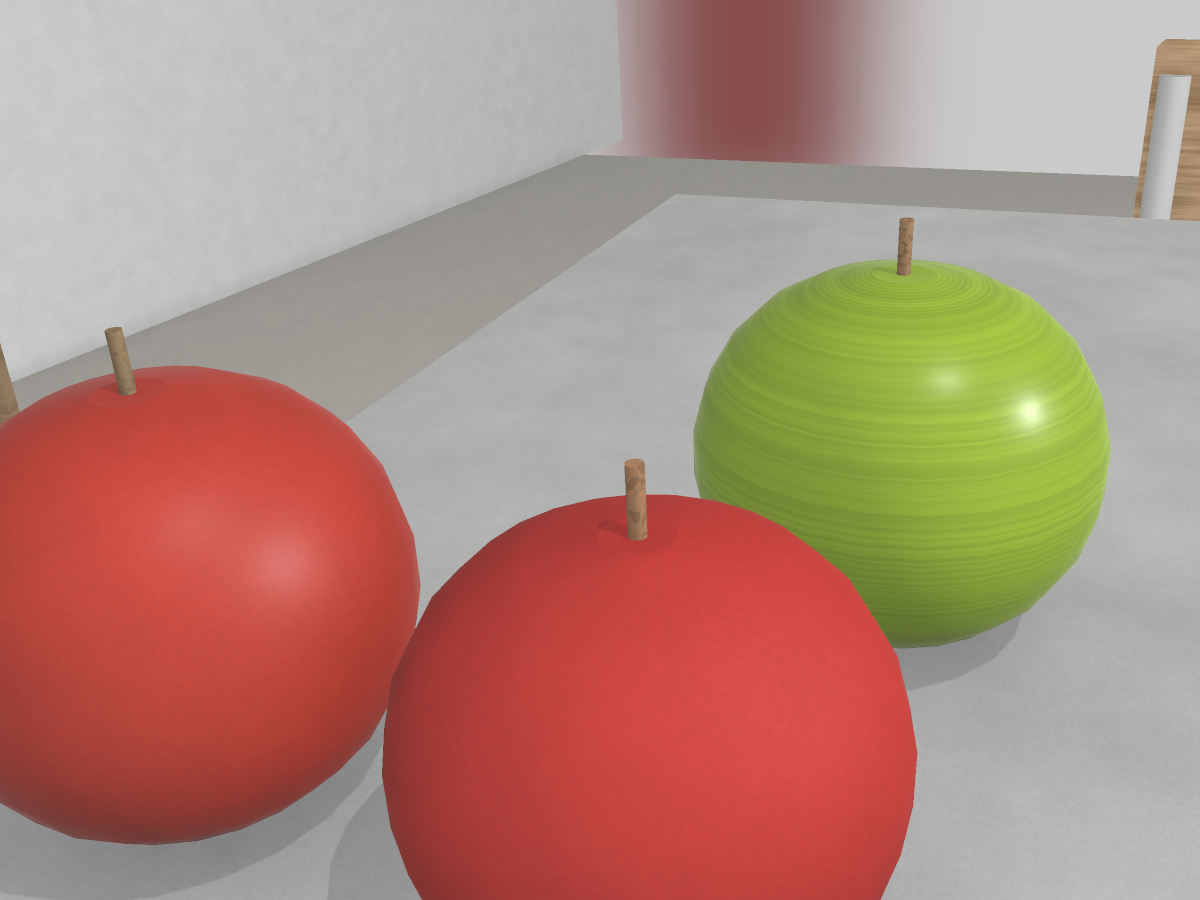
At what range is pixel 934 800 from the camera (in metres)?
0.200

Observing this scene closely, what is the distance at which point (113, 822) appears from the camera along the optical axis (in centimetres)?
17.4

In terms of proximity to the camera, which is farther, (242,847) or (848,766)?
(242,847)

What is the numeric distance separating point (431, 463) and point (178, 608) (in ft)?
0.539

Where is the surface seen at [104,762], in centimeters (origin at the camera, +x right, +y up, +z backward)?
(-6.8, -4.3, -16.6)

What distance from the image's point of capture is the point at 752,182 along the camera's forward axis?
14.079 feet

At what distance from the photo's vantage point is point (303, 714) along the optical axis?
17.5cm

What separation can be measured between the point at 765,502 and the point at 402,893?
0.088m

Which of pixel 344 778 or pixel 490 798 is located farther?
pixel 344 778

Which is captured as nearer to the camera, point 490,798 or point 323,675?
point 490,798

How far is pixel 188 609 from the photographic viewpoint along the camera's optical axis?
16.4 centimetres

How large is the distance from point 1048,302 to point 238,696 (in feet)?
1.093

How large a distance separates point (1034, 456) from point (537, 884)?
0.374ft

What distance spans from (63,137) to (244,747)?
3.072 metres

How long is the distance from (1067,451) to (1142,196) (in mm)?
1123

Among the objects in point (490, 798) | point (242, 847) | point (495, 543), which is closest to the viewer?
point (490, 798)

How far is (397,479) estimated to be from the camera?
319 millimetres

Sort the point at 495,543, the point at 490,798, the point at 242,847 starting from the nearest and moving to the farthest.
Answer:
the point at 490,798 < the point at 495,543 < the point at 242,847

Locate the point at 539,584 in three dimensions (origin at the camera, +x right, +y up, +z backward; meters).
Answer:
(-0.007, -0.016, -0.146)

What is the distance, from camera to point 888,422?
0.200 meters

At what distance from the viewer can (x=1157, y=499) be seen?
0.945 ft

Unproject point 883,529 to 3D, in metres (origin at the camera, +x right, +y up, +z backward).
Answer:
(0.047, -0.013, -0.202)

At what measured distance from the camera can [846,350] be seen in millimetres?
207
